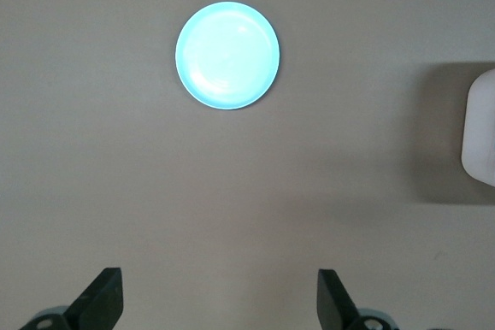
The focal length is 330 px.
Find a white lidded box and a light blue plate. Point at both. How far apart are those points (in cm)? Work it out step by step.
White lidded box: pixel (487, 126), depth: about 51.3 cm
Light blue plate: pixel (226, 55), depth: about 59.9 cm
Offset across the image: about 43.3 cm
Depth offset = 59.9 - 51.3 = 8.6 cm
Straight-line distance = sqrt(offset across the image^2 + depth offset^2) = sqrt(43.3^2 + 8.6^2) = 44.1 cm
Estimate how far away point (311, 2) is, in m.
0.584
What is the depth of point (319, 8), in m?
0.585
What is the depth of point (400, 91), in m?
0.597
